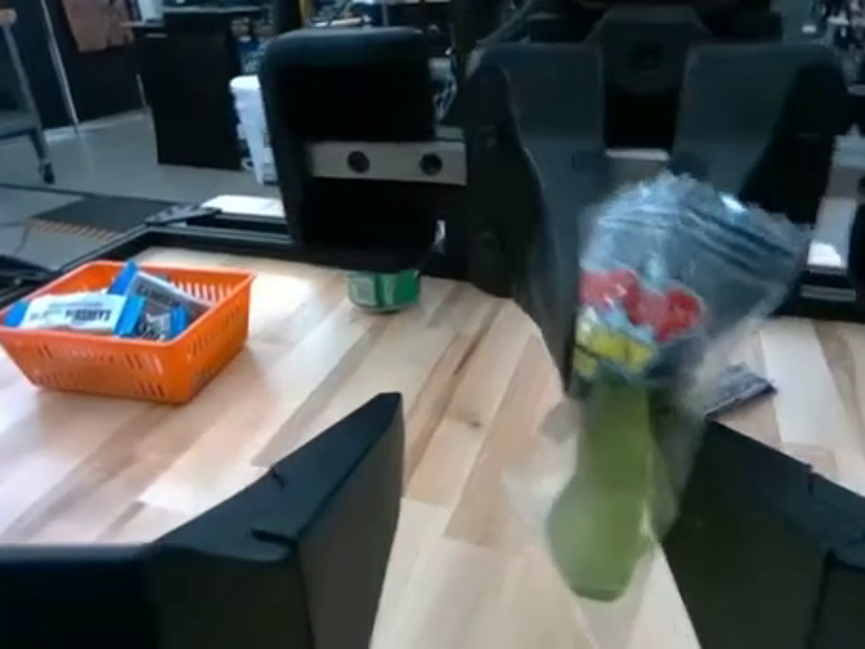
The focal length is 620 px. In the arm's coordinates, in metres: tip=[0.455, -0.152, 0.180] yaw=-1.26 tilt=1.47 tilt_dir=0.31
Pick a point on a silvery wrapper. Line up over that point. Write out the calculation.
Silvery wrapper: at (691, 259)
Spot straight below the gripper: (523, 419)
Gap right in the picture ≈ 0.015 m
Gap up in the picture ≈ -0.021 m (measured in the arm's xy plane; from this camera angle, the point appears above the landing spot)
Picture right, in the arm's axes = (cos(yaw), sin(yaw)) = (cos(-1.26), sin(-1.26)) = (0.306, -0.952)
Picture up, in the arm's axes = (-sin(yaw), cos(yaw)) = (0.952, 0.306)
Move = gap right × picture right + gap up × picture up = 0.015 × (0.306, -0.952) + (-0.021) × (0.952, 0.306) = (-0.015, -0.021) m
Target = tip + move = (0.455, -0.152) + (-0.015, -0.021) = (0.440, -0.173) m
Distance to move = √((-0.015)² + (-0.021)²) = 0.026 m
Lined up before the move (within 0.02 m)? 0.026 ≥ 0.02, so no
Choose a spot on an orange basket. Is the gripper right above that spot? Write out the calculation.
Orange basket: at (84, 363)
Spot straight below the gripper: (523, 419)
Gap right in the picture ≈ -0.263 m
Gap up in the picture ≈ 0.265 m
Picture right, in the arm's axes = (cos(yaw), sin(yaw)) = (cos(-1.26), sin(-1.26)) = (0.306, -0.952)
Picture up, in the arm's axes = (-sin(yaw), cos(yaw)) = (0.952, 0.306)
Move = gap right × picture right + gap up × picture up = -0.263 × (0.306, -0.952) + 0.265 × (0.952, 0.306) = (0.172, 0.331) m
Target = tip + move = (0.455, -0.152) + (0.172, 0.331) = (0.627, 0.179) m
Distance to move = √(0.172² + 0.331²) = 0.373 m
Lined up (within 0.02 m)? 0.373 ≥ 0.02, so no
